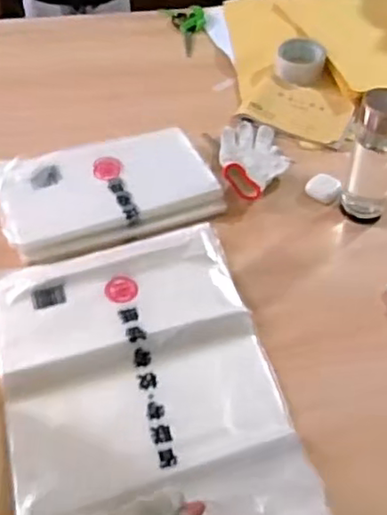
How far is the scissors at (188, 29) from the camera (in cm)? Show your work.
Edge pixels: (188, 7), (188, 57)
True size across the view ~ 10.2 cm
Apparent size = 57 - 7 = 50 px
Focal length ~ 630 px
Depth = focal length * true size / apparent size = 630 * 10.2 / 50 = 128.5 cm
